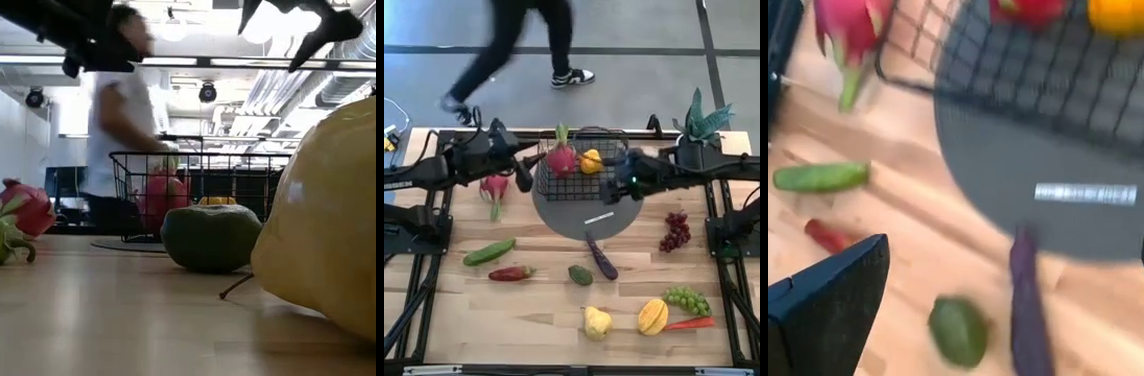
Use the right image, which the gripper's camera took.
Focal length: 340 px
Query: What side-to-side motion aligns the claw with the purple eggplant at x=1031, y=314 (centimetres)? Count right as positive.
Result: 3.3
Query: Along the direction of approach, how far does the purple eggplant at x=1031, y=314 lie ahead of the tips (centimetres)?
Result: 16.9
